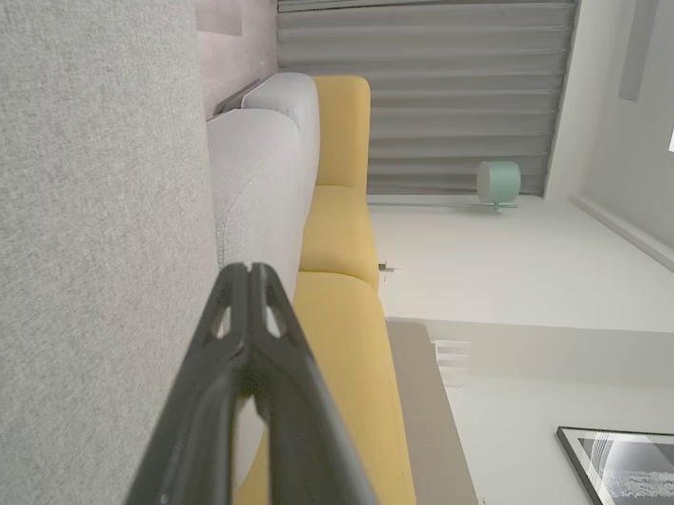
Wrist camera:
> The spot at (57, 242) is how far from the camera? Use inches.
roughly 6.4 inches
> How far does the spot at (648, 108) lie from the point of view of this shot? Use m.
roughly 3.083 metres
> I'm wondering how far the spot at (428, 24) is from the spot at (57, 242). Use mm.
roughly 3617 millimetres
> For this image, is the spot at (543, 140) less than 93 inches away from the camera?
no
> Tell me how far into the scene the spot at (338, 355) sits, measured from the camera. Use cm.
roughly 132.8 centimetres
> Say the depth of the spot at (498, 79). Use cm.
roughly 347.6 centimetres
